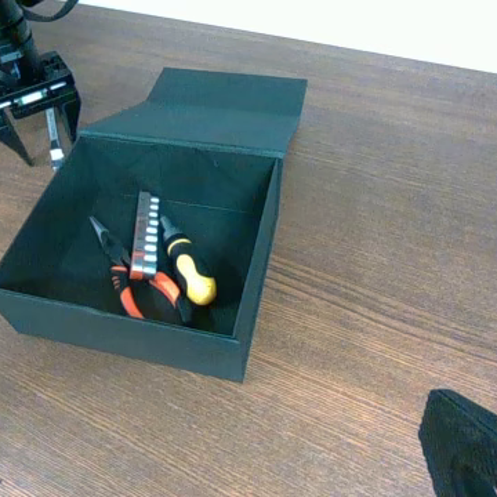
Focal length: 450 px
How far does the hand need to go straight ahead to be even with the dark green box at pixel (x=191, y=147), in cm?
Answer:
34
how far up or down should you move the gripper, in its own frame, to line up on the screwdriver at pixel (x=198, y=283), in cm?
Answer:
down: 12
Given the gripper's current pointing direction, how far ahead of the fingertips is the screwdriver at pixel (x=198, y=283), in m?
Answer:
0.27
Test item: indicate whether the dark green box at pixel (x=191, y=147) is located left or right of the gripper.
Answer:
left
